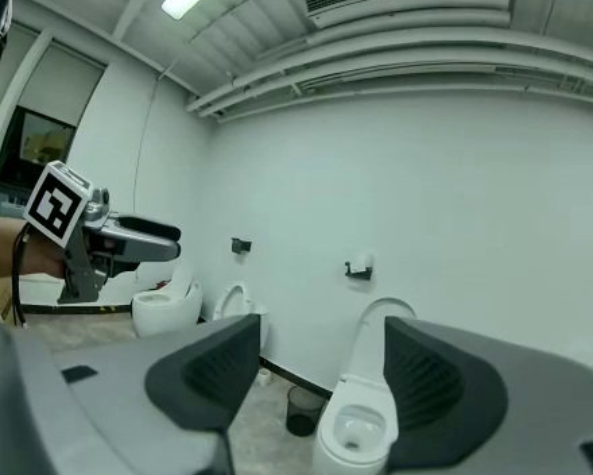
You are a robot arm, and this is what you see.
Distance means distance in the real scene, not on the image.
Measured point to point, pixel 316,190 and pixel 321,248 are 0.5 metres apart.
Measured point to point, pixel 330,53 and pixel 301,280 are 1.7 metres apart.
Measured point to point, pixel 256,394 and pixel 293,46 are 2.9 metres apart.
Looking through the camera, pixel 301,280 is about 1.6 metres away.
The distance from the camera to pixel 321,248 is 1.6 metres.
